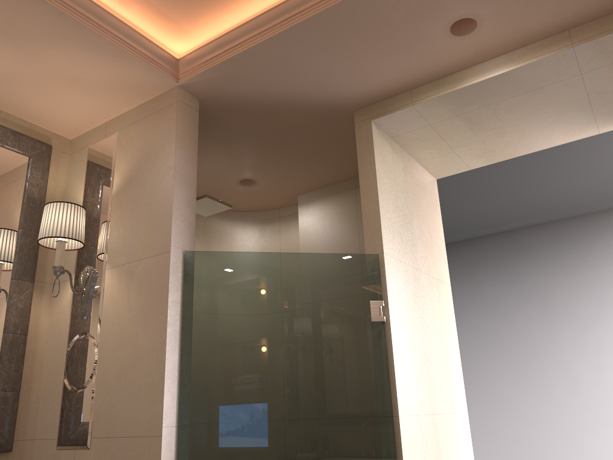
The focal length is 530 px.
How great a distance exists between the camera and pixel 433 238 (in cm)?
274

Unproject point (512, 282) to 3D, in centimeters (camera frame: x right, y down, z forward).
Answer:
(176, 45, 453)

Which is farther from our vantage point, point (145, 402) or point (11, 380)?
point (11, 380)

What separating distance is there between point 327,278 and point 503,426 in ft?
7.54

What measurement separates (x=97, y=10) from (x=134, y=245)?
0.87 metres

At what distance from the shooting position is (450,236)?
188 inches

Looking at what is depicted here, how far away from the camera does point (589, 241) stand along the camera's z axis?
4278 millimetres

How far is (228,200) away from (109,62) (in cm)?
144

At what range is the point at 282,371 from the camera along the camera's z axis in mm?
5384

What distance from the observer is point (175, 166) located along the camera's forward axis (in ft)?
6.85

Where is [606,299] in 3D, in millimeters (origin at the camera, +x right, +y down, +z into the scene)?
(2321, 535, 4105)

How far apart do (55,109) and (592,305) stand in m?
3.96

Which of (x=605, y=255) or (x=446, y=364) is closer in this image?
(x=446, y=364)

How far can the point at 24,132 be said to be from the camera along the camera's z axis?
239 centimetres

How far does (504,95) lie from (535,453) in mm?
3106

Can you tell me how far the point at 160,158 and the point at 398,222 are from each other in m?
1.06

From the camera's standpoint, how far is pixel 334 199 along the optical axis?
3.18 metres

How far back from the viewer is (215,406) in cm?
501

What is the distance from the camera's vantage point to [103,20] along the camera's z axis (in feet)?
6.21

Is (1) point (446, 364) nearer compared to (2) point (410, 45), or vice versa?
(2) point (410, 45)

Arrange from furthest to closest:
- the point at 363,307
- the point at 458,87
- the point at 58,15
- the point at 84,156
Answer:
1. the point at 363,307
2. the point at 84,156
3. the point at 458,87
4. the point at 58,15

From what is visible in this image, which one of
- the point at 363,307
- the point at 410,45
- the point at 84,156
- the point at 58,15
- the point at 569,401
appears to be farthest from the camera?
the point at 363,307

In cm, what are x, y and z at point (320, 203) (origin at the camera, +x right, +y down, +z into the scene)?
(9, -16, 323)
